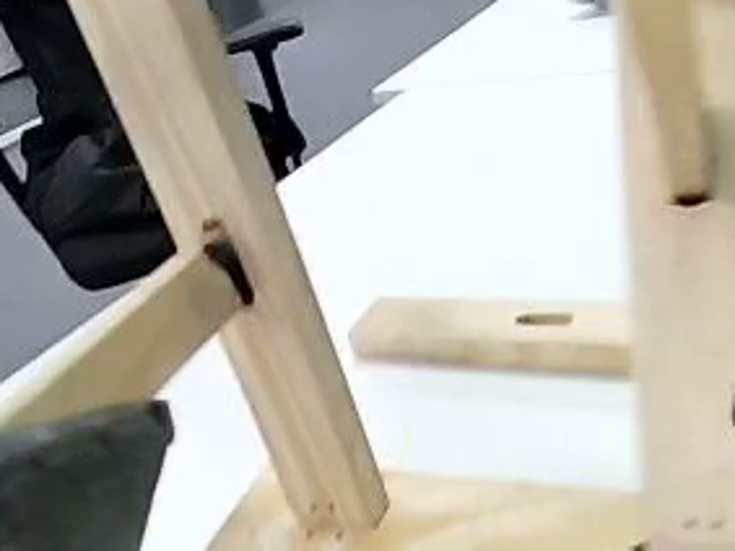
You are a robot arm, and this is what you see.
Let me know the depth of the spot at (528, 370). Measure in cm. Measured from the camera, the spot at (528, 370) is 39.1 centimetres away.
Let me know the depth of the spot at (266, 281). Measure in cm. Measured from the camera, the spot at (266, 281) is 25.4 centimetres away.
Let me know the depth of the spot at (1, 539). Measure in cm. Measured from the camera, the spot at (1, 539) is 6.5 centimetres away.
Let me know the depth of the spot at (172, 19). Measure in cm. Measured from the camera, the spot at (172, 19) is 22.3 centimetres away.
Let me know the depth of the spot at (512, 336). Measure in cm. Measured from the camera, the spot at (512, 336) is 38.6 centimetres away.
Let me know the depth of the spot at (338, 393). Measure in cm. Measured from the camera, the spot at (338, 393) is 27.5 centimetres away.
